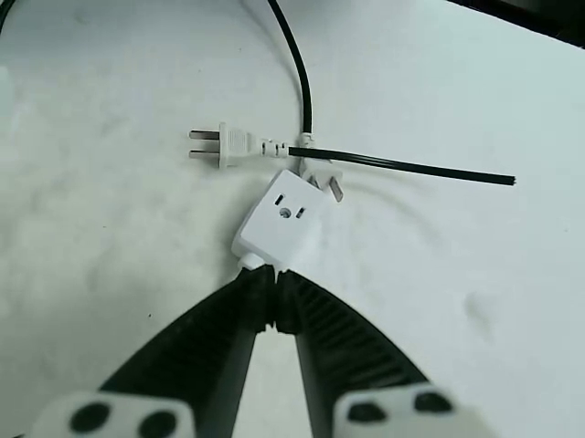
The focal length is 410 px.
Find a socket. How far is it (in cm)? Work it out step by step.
Location: (279, 218)
Endpoints: (255, 205), (304, 239)
Apparent span = √((304 − 255)² + (239 − 205)²) = 60 px
Real span ≈ 3.1 cm
Depth = focal length × real span / apparent span = 410 × 3.1 / 60 = 21.2 cm
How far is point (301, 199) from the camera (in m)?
0.23
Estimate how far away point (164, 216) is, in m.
0.22
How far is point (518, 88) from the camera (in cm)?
37.6
